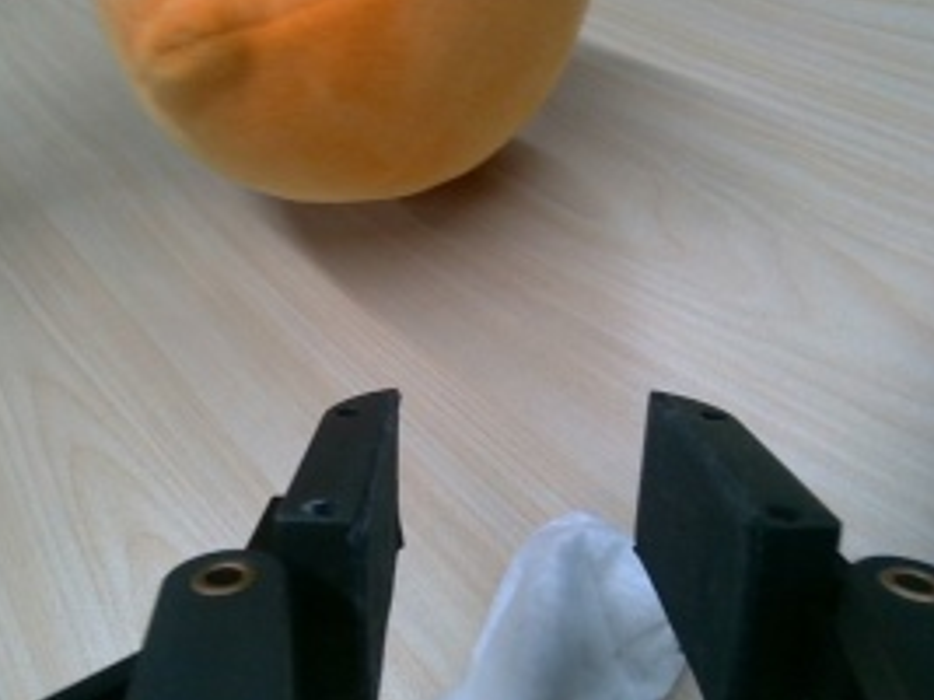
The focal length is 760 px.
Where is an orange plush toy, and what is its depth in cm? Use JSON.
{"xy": [341, 85], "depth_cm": 17.2}
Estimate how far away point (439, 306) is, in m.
0.23
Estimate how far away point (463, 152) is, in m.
0.20
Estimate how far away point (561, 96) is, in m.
0.27
